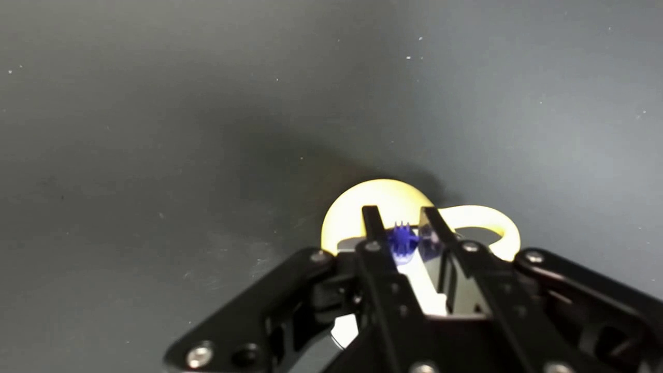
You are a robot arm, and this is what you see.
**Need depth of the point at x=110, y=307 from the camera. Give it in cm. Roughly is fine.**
30 centimeters

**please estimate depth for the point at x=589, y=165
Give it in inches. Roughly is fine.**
11 inches

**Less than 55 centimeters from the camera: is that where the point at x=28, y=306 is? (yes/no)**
Yes

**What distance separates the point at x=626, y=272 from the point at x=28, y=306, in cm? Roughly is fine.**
49 centimeters

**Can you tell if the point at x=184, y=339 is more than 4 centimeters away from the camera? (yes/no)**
Yes

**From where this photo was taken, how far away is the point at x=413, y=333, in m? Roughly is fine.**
0.08 meters

